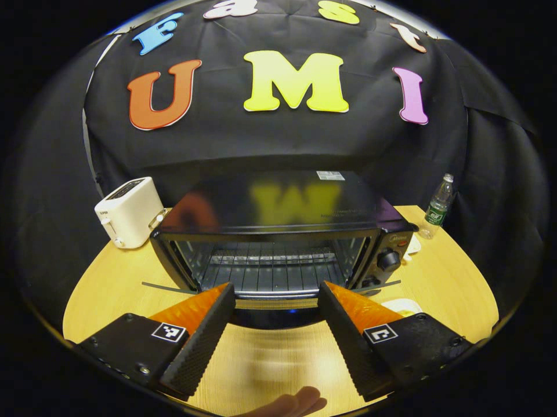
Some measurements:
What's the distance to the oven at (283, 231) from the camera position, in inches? 7.0 inches
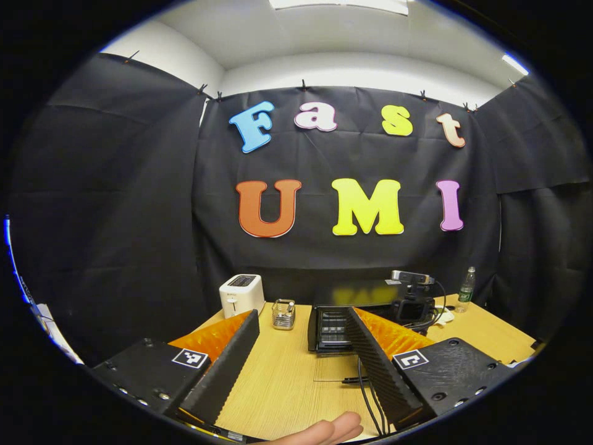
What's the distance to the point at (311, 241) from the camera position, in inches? 32.9 inches
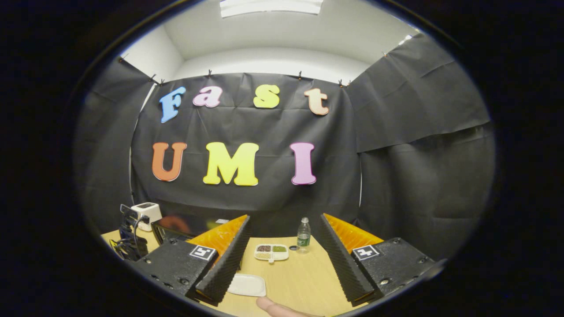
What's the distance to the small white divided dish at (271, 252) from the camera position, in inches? 21.2 inches
